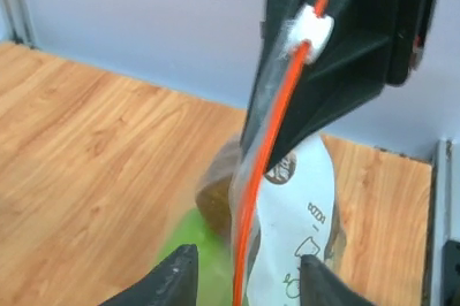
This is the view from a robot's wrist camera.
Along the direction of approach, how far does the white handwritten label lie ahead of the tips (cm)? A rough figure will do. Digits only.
5
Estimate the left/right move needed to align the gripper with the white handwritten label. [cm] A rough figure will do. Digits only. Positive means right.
2
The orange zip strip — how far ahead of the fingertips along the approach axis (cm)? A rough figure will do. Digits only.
5
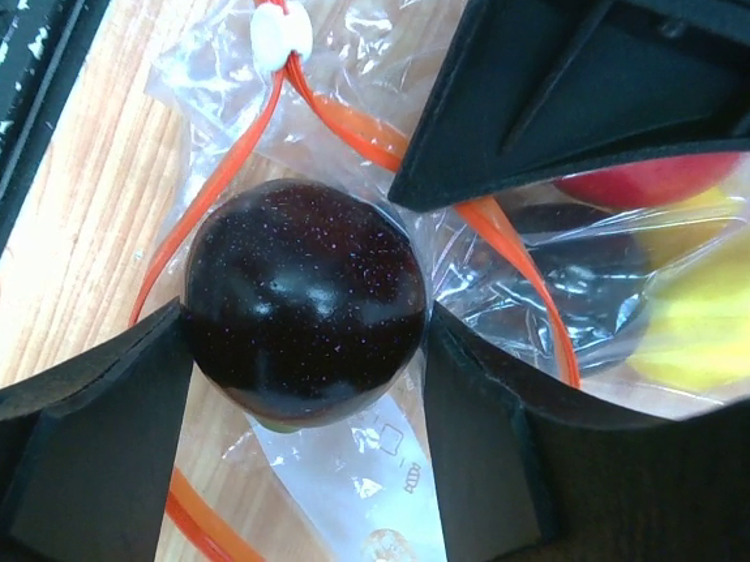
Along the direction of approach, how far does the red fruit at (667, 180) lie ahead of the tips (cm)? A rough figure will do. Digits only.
4
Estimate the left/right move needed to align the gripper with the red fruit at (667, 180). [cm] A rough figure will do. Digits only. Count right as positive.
12
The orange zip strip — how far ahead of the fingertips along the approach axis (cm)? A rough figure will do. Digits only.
4
